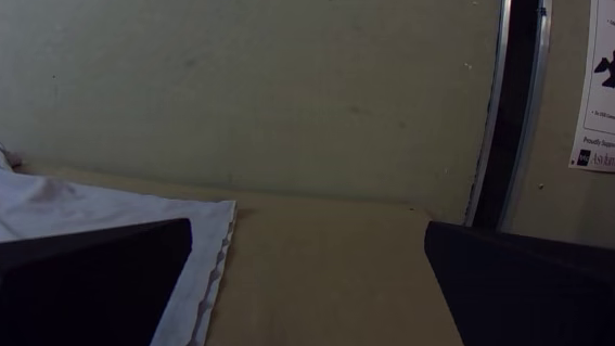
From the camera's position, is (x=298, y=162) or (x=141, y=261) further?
(x=298, y=162)

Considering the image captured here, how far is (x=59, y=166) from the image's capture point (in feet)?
1.715

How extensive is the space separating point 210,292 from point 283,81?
335 millimetres

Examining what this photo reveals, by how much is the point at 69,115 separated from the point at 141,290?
1.913 ft

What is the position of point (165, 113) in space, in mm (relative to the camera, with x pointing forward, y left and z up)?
(539, 218, 88)

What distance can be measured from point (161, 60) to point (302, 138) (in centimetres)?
24.8

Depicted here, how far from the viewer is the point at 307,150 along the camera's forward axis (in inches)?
22.46

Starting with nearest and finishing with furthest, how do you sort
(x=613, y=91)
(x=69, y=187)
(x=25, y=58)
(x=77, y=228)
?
(x=77, y=228) → (x=69, y=187) → (x=25, y=58) → (x=613, y=91)

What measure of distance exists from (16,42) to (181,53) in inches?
12.99

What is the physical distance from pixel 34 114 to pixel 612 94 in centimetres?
111.5

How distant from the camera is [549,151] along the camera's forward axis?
59.8cm

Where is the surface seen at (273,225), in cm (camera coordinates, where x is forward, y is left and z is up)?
(46.6, 4.2, -6.6)

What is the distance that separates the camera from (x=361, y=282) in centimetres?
36.4

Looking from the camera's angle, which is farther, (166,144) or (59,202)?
(166,144)

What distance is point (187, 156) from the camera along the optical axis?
0.559 m

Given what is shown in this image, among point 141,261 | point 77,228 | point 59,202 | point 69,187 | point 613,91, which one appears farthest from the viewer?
point 613,91

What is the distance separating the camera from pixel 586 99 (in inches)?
22.49

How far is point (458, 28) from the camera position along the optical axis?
0.533 metres

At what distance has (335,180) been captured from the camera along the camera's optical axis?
0.587 m

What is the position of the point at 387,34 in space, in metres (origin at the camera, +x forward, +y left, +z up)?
(0.530, -0.123, 0.209)

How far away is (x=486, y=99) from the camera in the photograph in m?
0.571

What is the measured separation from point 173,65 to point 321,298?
0.398m
